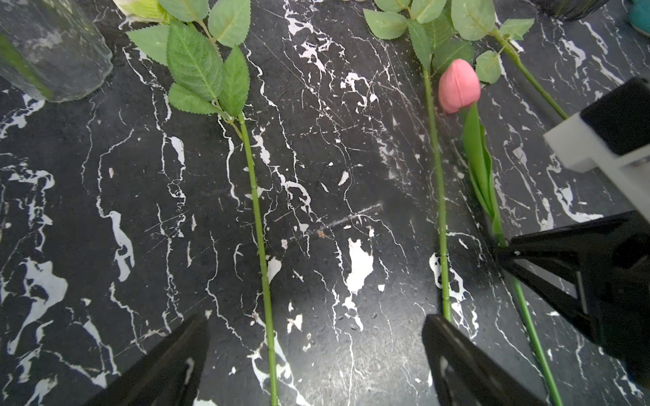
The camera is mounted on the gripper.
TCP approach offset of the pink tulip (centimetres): 18
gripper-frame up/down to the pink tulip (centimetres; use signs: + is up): 8
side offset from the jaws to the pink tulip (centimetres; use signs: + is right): 14
